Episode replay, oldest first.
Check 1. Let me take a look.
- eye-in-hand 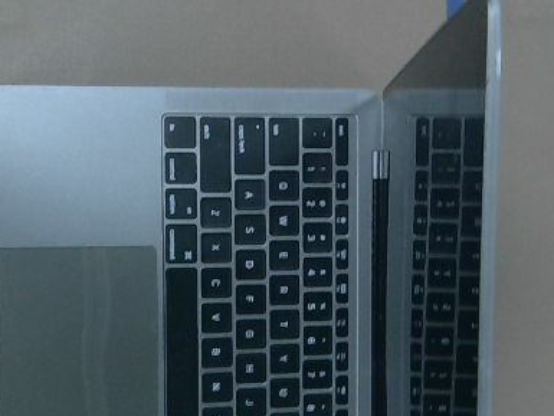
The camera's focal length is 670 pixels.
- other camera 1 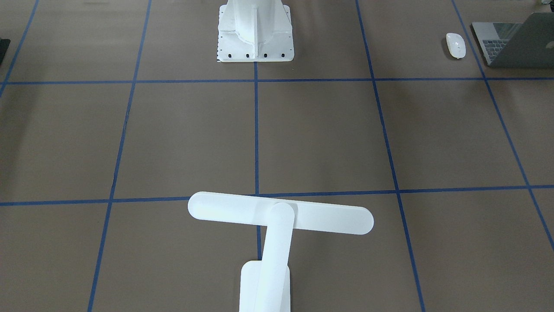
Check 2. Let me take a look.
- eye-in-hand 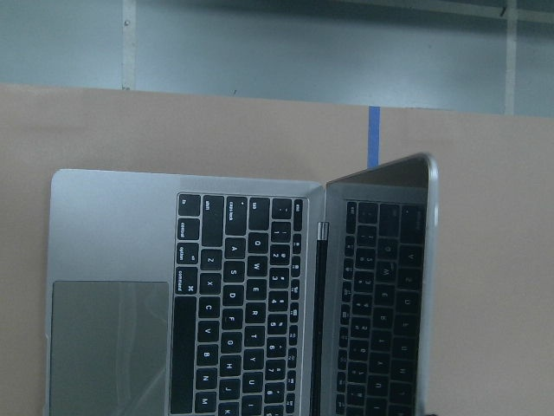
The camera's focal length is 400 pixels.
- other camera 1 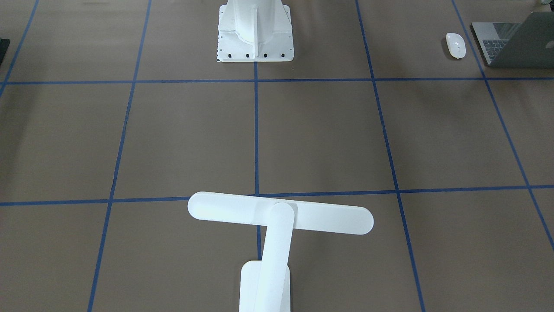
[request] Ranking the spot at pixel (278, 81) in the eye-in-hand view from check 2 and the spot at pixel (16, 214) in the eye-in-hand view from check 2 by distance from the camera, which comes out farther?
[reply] The spot at pixel (278, 81) in the eye-in-hand view from check 2
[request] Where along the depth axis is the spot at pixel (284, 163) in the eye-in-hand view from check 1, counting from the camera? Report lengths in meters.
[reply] ~0.369 m
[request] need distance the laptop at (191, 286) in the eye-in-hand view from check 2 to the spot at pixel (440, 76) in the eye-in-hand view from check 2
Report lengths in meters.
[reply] ~1.207 m
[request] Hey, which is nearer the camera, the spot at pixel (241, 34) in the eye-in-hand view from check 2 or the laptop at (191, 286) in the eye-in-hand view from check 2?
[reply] The laptop at (191, 286) in the eye-in-hand view from check 2
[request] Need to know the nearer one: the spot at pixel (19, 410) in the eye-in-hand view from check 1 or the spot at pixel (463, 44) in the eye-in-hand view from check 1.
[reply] The spot at pixel (463, 44) in the eye-in-hand view from check 1
